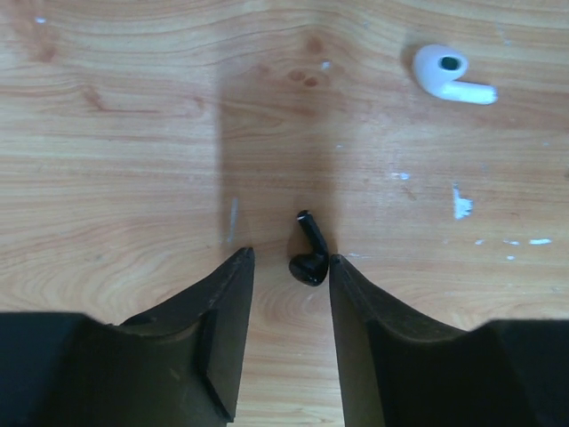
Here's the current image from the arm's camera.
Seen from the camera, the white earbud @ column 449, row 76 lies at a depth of 104 mm.
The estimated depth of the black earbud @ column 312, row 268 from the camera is 148 mm.
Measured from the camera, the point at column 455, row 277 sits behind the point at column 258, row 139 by 29 mm.
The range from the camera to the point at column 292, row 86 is 119 mm.
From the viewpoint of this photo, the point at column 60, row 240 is 147 mm away.
